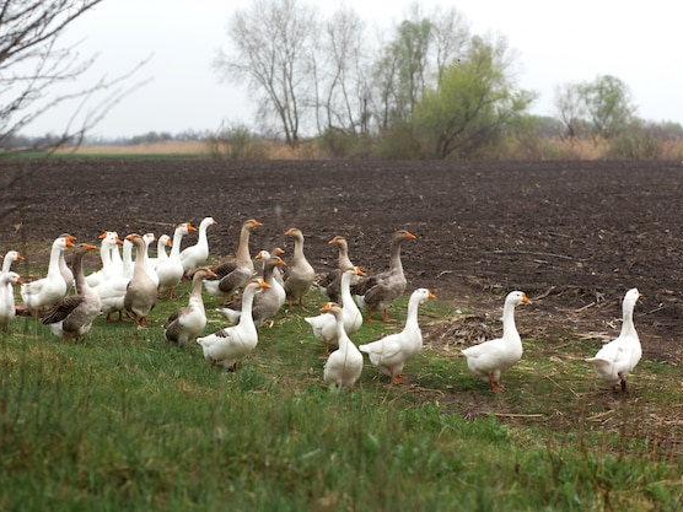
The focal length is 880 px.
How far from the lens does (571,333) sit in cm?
1009

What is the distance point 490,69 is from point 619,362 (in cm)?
5747

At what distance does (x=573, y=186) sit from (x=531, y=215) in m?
9.48

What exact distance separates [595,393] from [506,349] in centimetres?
90

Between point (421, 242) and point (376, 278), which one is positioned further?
point (421, 242)

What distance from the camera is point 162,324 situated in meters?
10.8

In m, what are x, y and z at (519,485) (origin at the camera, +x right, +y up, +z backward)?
(1.00, -1.30, -4.99)

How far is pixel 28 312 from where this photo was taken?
34.8ft

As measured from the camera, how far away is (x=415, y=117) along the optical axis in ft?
204

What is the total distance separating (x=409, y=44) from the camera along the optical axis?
246 feet

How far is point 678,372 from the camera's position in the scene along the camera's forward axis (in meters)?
8.70

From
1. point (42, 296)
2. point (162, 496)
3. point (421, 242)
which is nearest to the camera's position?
point (162, 496)

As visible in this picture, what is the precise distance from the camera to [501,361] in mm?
8271

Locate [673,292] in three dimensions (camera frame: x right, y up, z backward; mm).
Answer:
(4385, -486, -11686)

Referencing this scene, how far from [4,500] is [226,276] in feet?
26.2

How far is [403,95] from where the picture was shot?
239 ft

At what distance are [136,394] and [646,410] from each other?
4.33m

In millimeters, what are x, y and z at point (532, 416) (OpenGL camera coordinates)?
(1630, -1373, -7545)

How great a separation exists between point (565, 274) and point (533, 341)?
3567 mm

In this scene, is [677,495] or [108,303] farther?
[108,303]

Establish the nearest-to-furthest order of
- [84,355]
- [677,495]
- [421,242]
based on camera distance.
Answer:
[677,495], [84,355], [421,242]

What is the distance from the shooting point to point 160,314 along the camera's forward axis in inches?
449

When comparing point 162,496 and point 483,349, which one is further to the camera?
point 483,349
